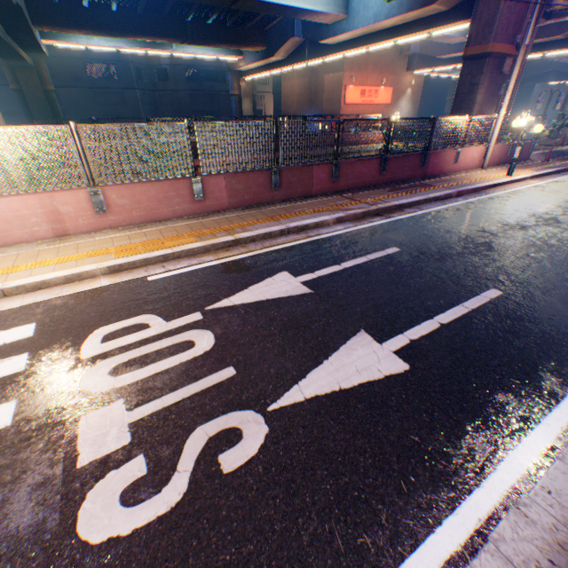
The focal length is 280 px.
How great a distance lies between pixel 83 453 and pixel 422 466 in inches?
118

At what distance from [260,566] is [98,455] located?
5.47 ft

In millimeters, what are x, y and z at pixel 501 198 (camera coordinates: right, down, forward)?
(7720, -3034, 10062)

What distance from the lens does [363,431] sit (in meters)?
2.71

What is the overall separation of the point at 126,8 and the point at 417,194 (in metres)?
26.1

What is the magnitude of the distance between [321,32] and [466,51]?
1133 centimetres

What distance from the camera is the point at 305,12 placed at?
17.5 meters

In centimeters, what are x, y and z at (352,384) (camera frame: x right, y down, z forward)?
(77, 113, 318)

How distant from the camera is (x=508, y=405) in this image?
9.63ft

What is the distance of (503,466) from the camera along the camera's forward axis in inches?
95.6

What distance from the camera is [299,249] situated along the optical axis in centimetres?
639

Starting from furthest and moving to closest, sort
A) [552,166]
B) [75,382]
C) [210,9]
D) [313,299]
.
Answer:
[210,9], [552,166], [313,299], [75,382]

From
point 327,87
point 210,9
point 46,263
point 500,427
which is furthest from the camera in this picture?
point 327,87

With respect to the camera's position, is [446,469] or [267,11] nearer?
[446,469]

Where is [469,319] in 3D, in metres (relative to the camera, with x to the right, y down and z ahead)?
(2.72, 0.51, 4.17)

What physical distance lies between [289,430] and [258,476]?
0.48 meters

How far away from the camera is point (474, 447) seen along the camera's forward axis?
257 cm

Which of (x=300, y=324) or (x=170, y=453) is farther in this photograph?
(x=300, y=324)

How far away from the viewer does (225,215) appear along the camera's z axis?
7.95 m

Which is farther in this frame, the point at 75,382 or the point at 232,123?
the point at 232,123

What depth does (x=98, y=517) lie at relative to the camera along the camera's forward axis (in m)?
2.15

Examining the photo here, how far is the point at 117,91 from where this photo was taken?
38406 millimetres

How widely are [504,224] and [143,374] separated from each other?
914 centimetres
